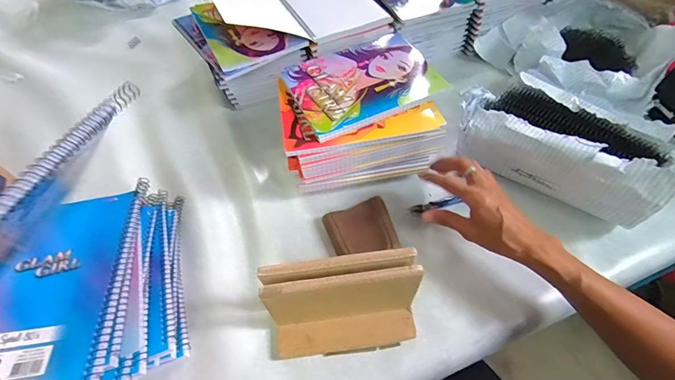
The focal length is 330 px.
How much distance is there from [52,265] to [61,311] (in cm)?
5.6

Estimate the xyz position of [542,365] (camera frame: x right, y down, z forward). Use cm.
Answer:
(67.6, 58.0, 108.2)

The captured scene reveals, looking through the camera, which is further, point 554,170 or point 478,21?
point 478,21

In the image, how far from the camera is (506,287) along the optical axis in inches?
16.37

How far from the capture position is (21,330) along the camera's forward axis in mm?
301

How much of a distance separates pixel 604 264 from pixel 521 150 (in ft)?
0.63

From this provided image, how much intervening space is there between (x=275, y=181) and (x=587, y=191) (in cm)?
42.9

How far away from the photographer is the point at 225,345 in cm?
38.0

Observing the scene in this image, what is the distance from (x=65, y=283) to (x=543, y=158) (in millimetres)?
565

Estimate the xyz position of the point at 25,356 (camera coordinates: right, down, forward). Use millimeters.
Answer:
(-274, 146, 288)

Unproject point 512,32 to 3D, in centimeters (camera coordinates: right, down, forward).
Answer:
(35.2, -31.7, 65.9)

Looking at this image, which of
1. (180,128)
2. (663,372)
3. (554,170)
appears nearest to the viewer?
(663,372)

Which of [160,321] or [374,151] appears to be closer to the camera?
[160,321]

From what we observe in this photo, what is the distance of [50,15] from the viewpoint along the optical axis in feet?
2.66

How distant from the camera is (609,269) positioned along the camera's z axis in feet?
1.45

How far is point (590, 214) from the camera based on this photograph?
0.45 meters

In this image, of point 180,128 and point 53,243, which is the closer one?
point 53,243

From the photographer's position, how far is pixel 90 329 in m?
0.30

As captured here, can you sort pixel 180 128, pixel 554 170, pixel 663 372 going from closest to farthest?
pixel 663 372 → pixel 554 170 → pixel 180 128

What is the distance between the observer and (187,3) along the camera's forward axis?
85.1 cm

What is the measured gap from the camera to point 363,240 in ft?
1.41

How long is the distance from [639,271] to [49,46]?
1.18m

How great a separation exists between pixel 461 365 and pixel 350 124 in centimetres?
31.2
